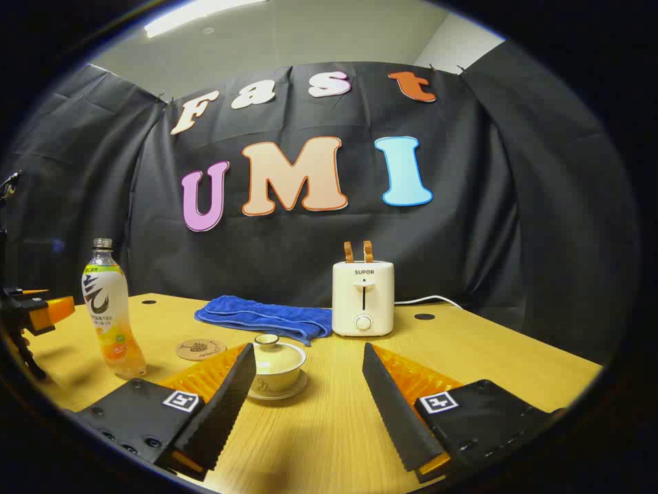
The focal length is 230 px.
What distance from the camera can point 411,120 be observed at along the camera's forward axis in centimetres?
72.4

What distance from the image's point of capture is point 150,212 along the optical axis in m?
0.782

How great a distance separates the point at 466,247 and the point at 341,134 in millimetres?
644

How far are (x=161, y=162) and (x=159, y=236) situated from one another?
440mm

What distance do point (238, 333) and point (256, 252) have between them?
391mm

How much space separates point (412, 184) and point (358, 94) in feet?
1.847

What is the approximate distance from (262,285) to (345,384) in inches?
22.78

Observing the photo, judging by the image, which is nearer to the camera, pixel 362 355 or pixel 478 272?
pixel 362 355

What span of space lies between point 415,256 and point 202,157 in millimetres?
968

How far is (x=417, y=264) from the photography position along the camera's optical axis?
666mm

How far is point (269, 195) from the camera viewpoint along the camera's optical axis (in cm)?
75.9

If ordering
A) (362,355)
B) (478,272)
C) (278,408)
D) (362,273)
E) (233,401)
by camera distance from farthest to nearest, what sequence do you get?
(478,272) → (362,273) → (362,355) → (278,408) → (233,401)

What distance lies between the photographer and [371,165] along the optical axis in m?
0.736

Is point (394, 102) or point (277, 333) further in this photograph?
point (394, 102)

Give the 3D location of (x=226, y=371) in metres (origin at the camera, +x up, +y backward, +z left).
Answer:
(-0.077, -0.092, 0.054)

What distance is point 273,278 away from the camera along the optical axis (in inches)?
29.73

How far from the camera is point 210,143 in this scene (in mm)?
779

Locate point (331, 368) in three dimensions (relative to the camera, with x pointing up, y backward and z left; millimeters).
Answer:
(-216, -299, -7)

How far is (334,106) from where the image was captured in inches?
30.04

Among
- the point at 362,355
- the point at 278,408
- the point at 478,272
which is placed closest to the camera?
the point at 278,408

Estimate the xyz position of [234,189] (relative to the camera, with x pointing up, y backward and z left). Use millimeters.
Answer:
(253, -762, 361)

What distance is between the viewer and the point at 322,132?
2.473ft

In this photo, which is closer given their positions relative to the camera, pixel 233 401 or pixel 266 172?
pixel 233 401
